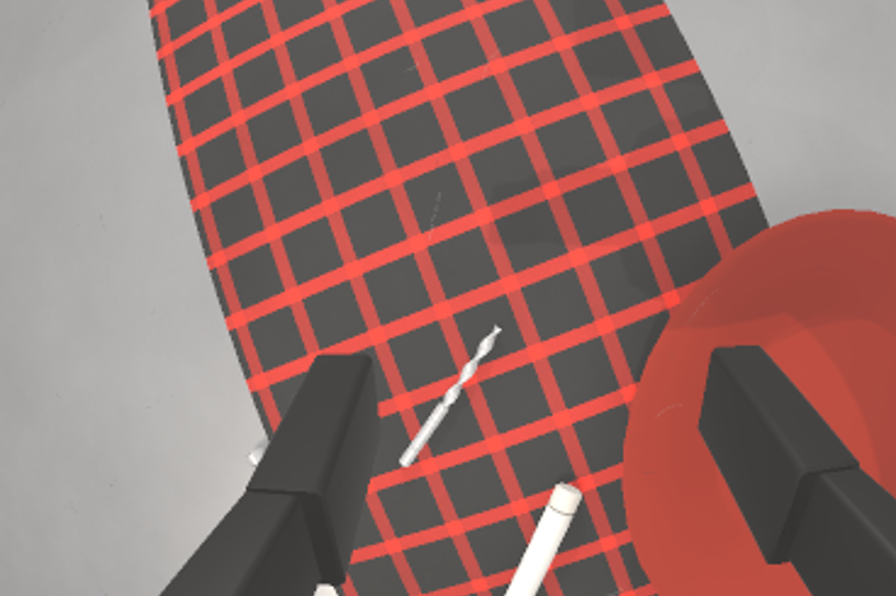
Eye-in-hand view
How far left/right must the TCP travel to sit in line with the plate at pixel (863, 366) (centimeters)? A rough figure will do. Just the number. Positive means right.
14

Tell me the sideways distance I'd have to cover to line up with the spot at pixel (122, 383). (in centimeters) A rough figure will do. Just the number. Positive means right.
-18

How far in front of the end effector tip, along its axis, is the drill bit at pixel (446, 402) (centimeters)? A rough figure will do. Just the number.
9

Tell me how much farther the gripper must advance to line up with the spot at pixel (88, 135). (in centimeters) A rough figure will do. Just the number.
16

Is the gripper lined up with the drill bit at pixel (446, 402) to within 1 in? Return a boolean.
False

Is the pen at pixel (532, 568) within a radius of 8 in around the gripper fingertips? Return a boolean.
True

